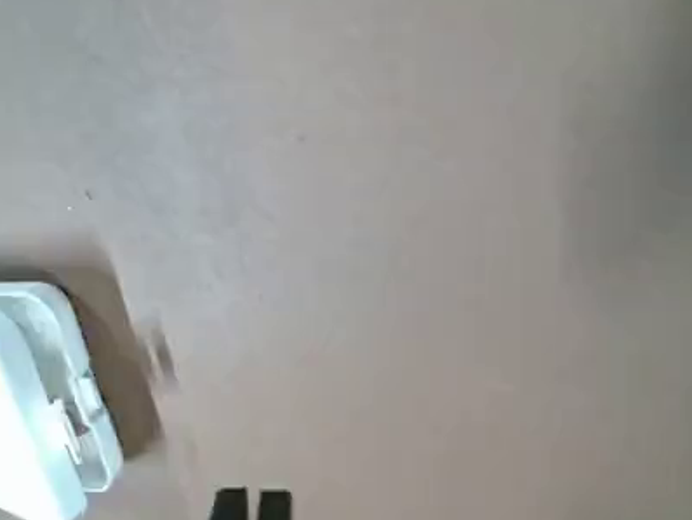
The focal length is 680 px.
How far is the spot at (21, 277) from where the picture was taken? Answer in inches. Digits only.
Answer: 11.7
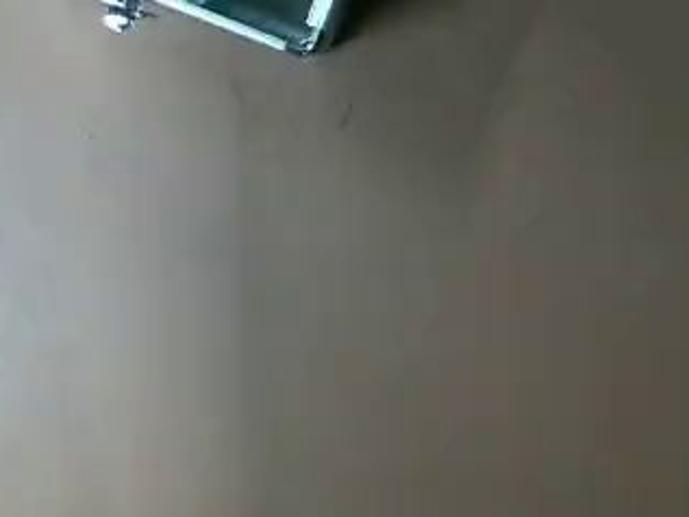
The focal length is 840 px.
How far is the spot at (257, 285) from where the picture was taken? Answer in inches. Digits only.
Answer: 25.4
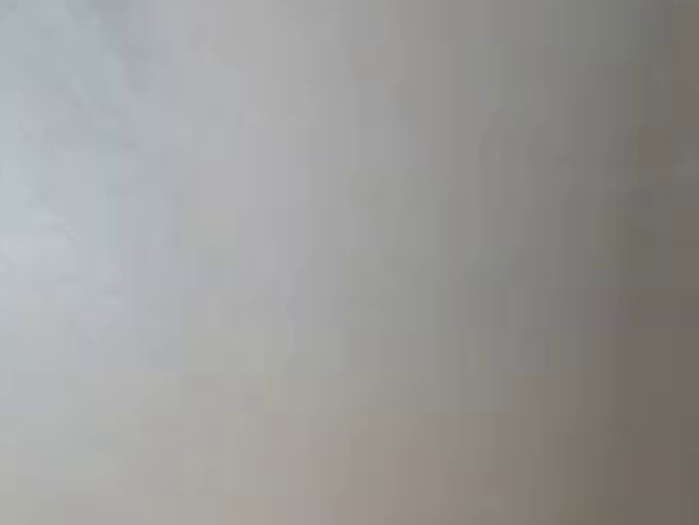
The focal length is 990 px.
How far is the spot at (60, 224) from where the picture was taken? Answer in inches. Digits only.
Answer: 14.7
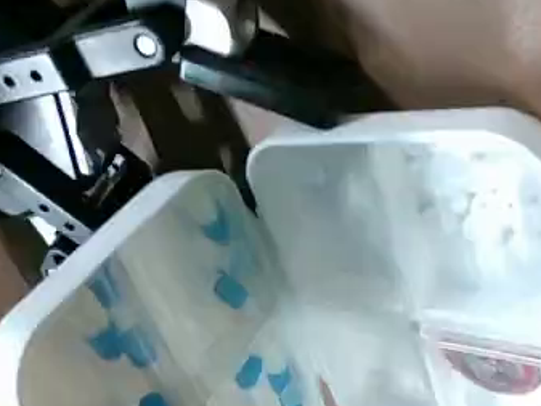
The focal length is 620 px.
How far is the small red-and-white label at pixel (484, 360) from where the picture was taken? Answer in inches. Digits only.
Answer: 6.2
